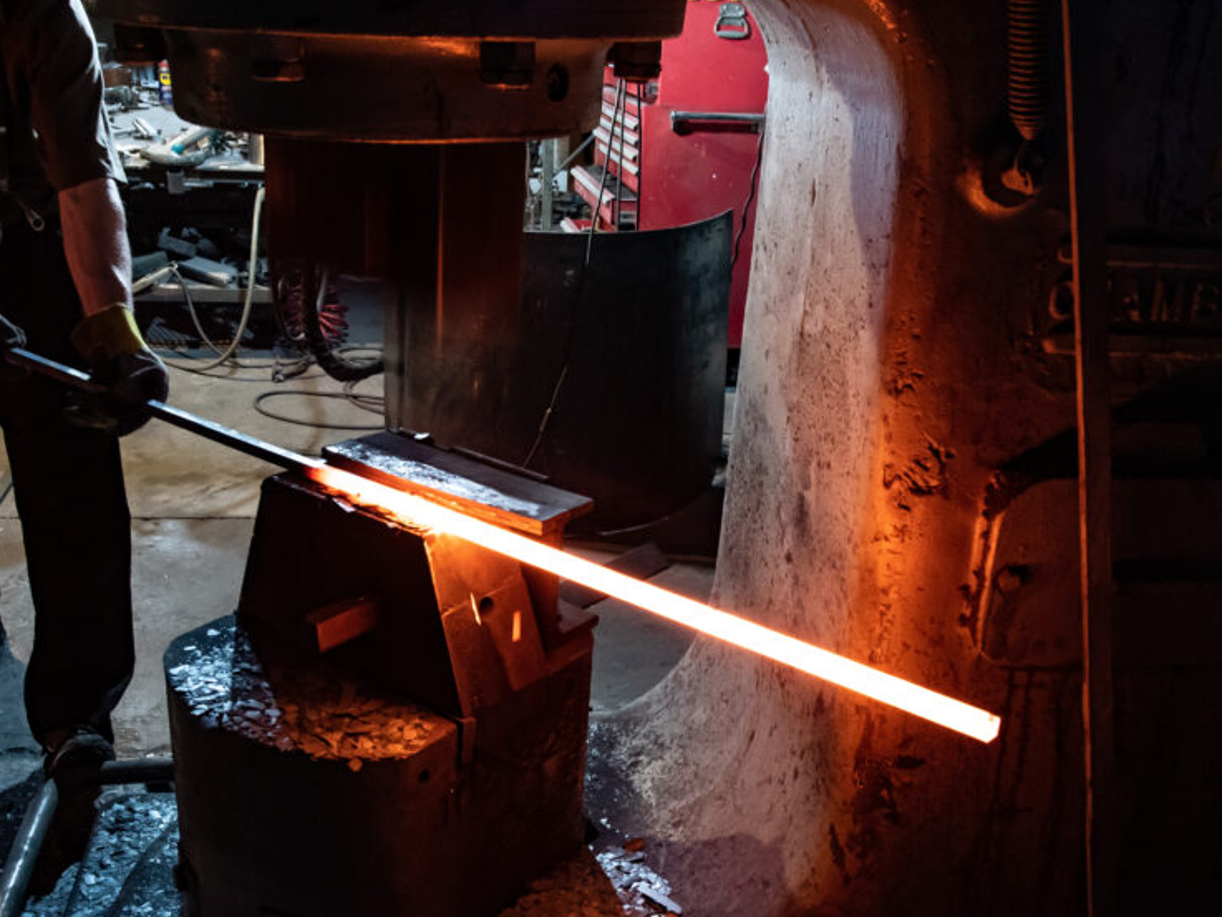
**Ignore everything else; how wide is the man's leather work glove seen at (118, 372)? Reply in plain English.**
Width-wise, the man's leather work glove seen at (118, 372) comes in at 12 cm.

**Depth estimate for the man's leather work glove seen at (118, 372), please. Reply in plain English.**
Measured from the camera, the man's leather work glove seen at (118, 372) is 271 cm away.

